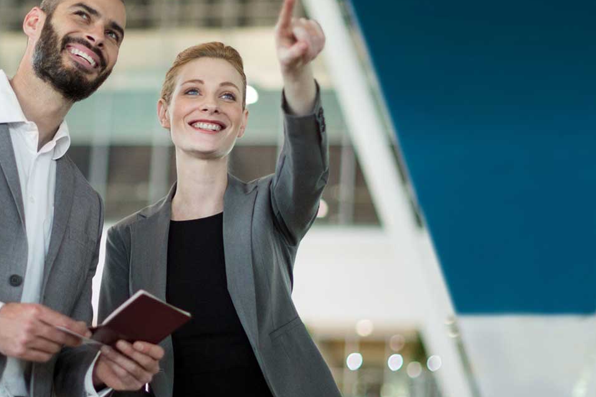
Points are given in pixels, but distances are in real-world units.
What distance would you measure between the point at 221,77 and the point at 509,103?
26.9 feet

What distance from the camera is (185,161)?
3.29 metres

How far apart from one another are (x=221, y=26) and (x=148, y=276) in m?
18.8

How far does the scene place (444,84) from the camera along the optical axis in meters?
10.9

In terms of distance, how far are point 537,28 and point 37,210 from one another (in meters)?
8.58

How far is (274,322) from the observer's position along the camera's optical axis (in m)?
3.11

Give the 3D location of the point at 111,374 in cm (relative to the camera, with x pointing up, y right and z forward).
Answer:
(-51, -54, 286)

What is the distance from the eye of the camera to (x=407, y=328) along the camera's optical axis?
1949 cm

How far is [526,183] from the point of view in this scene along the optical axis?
1132 cm

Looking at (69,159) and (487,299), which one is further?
(487,299)

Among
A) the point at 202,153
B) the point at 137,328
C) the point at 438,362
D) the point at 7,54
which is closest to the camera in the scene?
the point at 137,328

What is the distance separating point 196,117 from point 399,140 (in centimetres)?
824

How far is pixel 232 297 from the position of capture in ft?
10.1

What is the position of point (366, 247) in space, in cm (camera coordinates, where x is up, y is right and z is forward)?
(-91, 126, 1869)

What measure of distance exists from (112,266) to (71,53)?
0.74 metres

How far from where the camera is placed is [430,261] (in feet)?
39.6

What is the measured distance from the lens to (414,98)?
10925 millimetres

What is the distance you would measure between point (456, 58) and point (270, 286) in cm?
817

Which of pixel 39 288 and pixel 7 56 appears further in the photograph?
pixel 7 56

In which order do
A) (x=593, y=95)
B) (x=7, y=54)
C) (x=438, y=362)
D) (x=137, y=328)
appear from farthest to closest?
(x=7, y=54) → (x=438, y=362) → (x=593, y=95) → (x=137, y=328)

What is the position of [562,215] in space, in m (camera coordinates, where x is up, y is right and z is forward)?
(-0.19, 2.93, 11.40)

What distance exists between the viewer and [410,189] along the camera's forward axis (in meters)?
11.6

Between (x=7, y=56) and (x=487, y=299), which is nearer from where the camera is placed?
(x=487, y=299)
